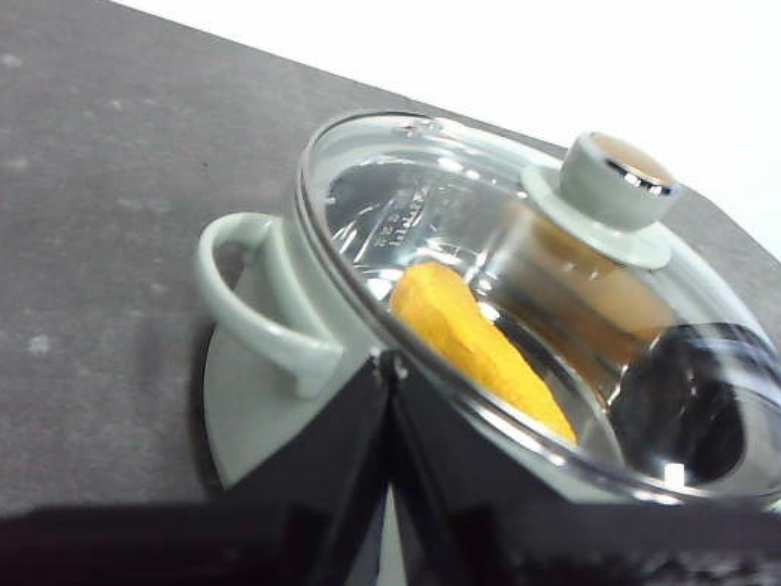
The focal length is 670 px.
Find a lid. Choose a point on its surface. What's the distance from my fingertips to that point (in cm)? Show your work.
Where the fingertips would meet: pixel (387, 373), depth ~ 13.3 cm
Lid: pixel (680, 398), depth ~ 34.3 cm
Forward = object depth - fingertip depth = 34.3 - 13.3 = 21.0 cm
Right of the fingertips ~ 14.8 cm
Down from the fingertips ~ 5.5 cm
Straight-line distance = sqrt(forward**2 + right**2 + down**2) = sqrt(21.0**2 + 14.8**2 + 5.5**2) = 26.3 cm
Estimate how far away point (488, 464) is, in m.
0.086
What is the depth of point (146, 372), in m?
0.340
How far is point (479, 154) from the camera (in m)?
0.390
